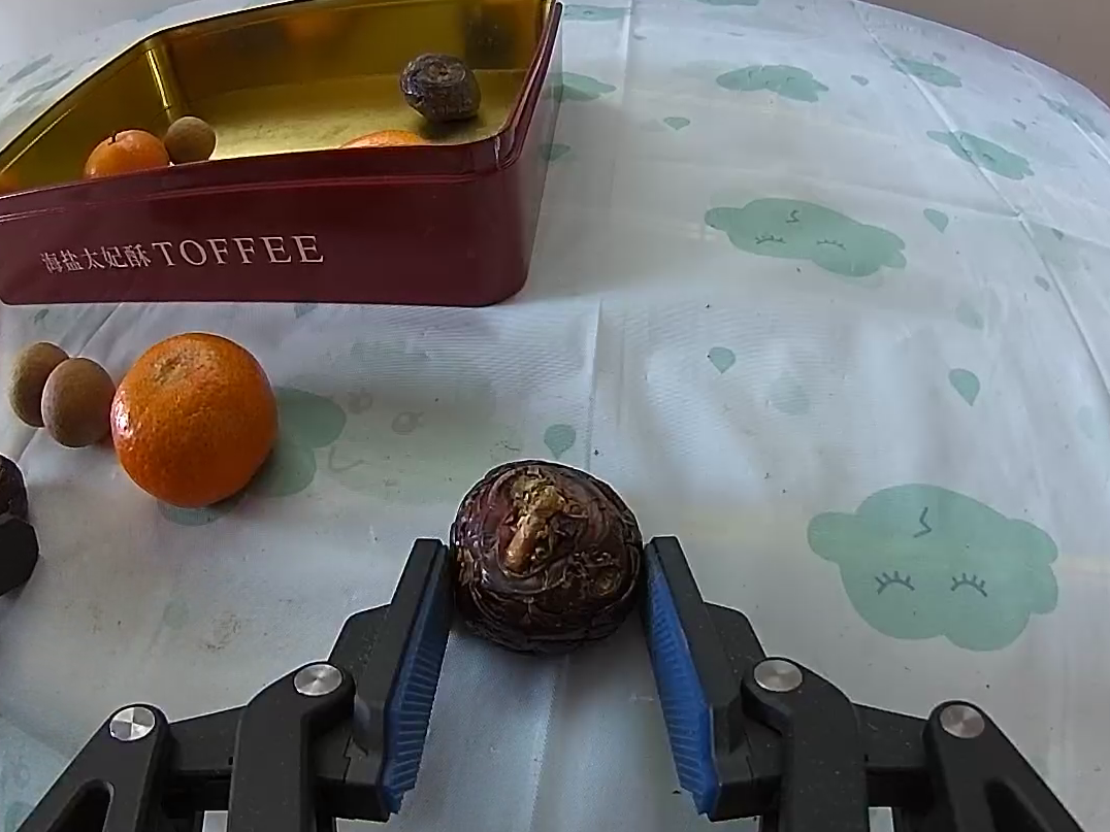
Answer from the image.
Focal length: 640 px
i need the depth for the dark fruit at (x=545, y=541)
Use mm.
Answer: The depth is 108 mm.
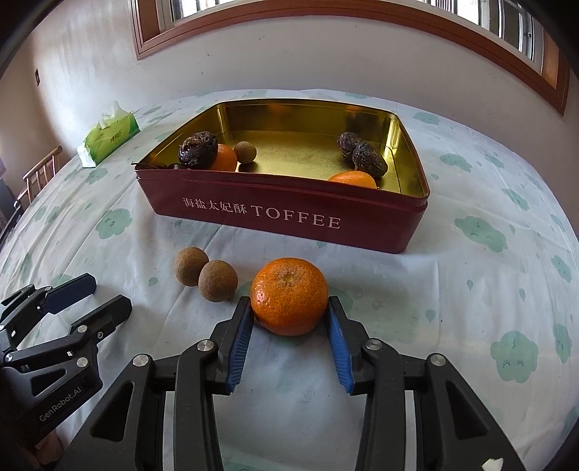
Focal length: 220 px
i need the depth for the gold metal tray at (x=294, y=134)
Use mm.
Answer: The depth is 268 mm.
